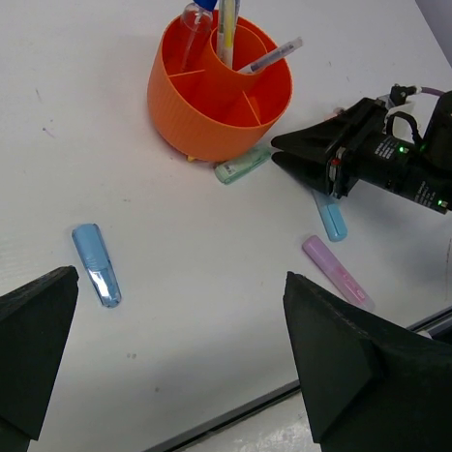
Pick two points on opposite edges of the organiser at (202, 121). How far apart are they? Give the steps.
True size ≈ 16.5 cm
Opposite edges: (197, 160), (241, 18)
Size in pixels = sqrt((241 - 197)^2 + (160 - 18)^2) = 149 px
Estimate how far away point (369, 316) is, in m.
0.097
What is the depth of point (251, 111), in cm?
38.2
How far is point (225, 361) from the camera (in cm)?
39.2
